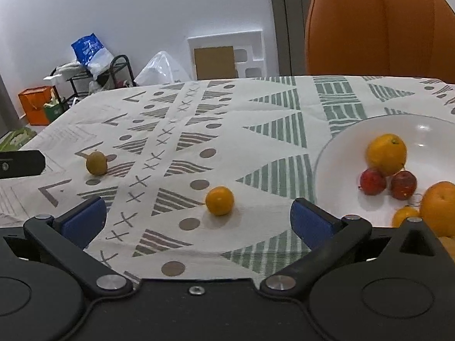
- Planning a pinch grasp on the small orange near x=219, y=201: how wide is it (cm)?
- Roughly 2.5 cm.
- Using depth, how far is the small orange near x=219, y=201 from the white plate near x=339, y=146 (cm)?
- Roughly 11.6 cm.
